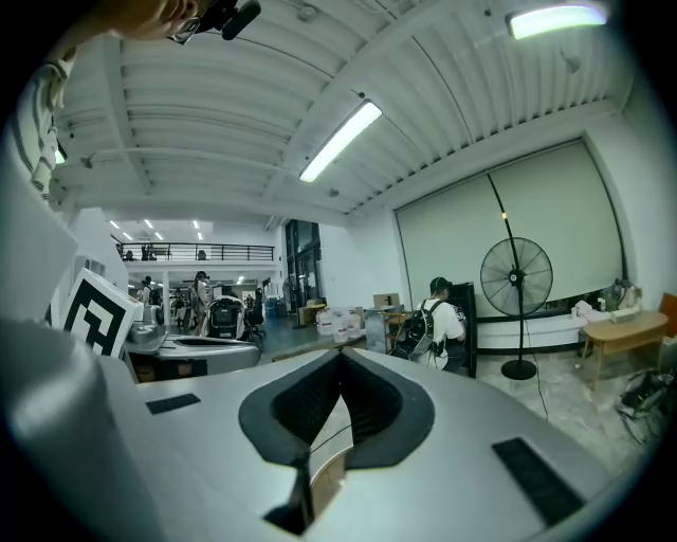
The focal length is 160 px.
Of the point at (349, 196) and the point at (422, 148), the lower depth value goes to the point at (422, 148).
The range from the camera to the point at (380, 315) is 2.33 m.
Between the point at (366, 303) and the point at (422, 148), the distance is 2.86 m.
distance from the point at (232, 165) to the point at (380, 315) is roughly 2.93 m
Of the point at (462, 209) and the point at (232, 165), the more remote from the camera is the point at (462, 209).
